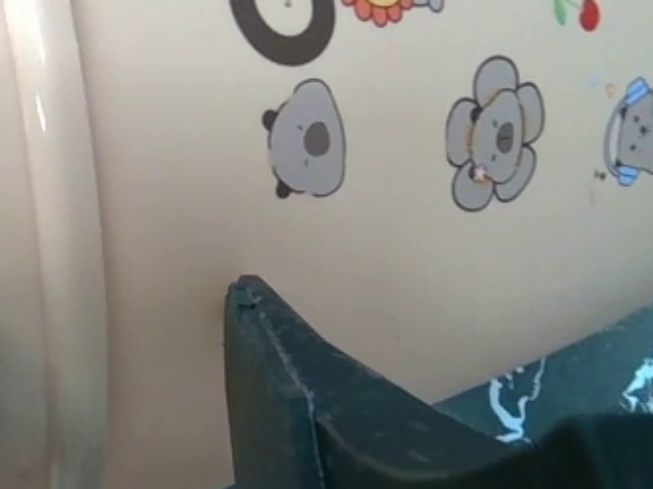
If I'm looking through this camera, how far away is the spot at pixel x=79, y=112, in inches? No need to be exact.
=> 4 inches.
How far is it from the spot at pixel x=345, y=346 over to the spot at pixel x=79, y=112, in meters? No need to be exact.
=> 0.07 meters.
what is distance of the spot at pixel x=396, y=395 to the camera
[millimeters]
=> 93 millimeters.
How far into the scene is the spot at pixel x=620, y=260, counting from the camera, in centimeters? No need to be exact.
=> 21 centimeters.
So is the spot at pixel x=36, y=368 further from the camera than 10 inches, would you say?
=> No.
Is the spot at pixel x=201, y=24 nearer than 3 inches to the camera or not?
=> No.
